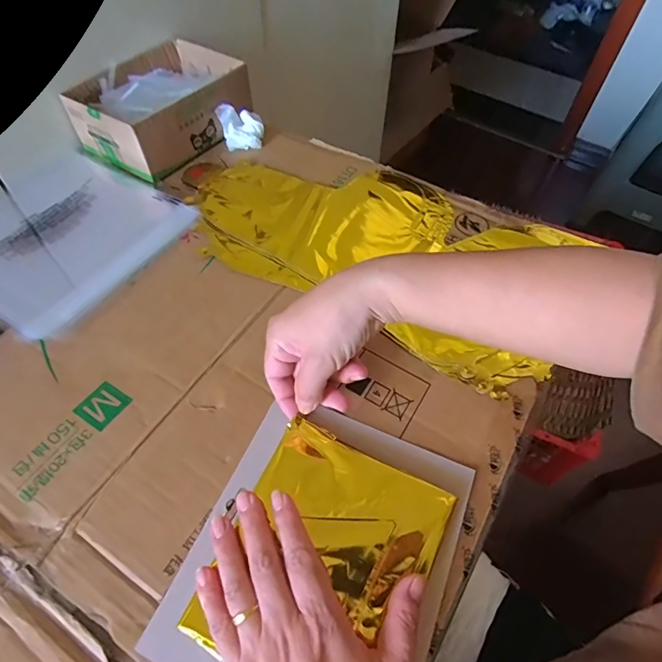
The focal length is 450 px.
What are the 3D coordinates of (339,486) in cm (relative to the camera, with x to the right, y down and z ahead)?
(0.6, 11.1, 31.6)

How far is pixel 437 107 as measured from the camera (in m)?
1.718

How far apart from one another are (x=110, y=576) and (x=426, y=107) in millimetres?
1793

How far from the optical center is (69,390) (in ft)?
1.216

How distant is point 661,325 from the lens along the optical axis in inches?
10.11

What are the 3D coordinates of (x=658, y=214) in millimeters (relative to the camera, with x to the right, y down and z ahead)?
(1223, -434, 1665)

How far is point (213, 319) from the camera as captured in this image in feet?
1.348

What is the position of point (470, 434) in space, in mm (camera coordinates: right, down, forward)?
(112, 83, 359)

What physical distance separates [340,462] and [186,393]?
0.140m

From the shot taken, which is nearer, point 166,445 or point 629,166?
point 166,445

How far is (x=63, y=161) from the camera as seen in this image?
55.0 centimetres

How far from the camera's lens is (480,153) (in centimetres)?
191.8

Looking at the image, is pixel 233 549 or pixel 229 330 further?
pixel 229 330

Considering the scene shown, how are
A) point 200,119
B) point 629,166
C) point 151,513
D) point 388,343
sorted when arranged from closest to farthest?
1. point 151,513
2. point 388,343
3. point 200,119
4. point 629,166

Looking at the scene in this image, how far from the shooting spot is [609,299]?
0.261m

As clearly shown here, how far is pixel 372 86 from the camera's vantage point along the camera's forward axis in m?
1.397

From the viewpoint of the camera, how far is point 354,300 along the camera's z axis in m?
0.298

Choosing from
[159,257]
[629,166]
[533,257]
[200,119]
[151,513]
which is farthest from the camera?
[629,166]

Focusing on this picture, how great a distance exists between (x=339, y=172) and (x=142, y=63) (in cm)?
29.9

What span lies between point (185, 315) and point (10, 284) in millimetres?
176

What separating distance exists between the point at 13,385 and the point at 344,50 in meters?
1.349

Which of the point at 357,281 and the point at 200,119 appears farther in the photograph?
the point at 200,119

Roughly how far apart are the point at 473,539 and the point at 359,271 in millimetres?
205
